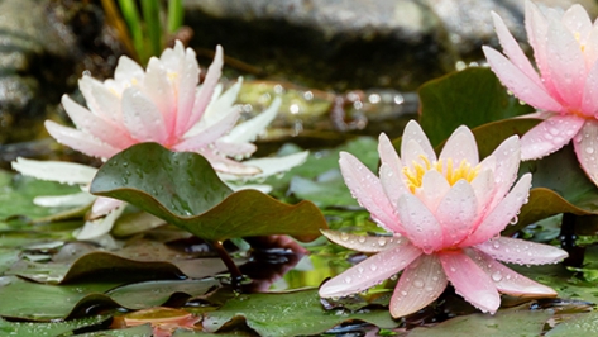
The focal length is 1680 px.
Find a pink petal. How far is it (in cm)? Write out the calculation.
Position in the image: (371, 270)
Opposite edges: (317, 294), (419, 250)
Apparent size = sqrt((419 - 317)^2 + (294 - 250)^2) = 111 px
Physical size: about 4.6 cm
Depth = focal length * physical size / apparent size = 1680 * 4.6 / 111 = 69.6 cm
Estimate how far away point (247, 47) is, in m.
1.458
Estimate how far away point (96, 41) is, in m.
1.467
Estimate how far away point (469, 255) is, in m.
0.711
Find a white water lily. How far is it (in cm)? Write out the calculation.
Position in the image: (157, 122)
Opposite edges: (14, 164), (281, 101)
Apparent size = sqrt((281 - 14)^2 + (164 - 101)^2) = 274 px
Physical size: about 12.9 cm
Depth = focal length * physical size / apparent size = 1680 * 12.9 / 274 = 79.1 cm
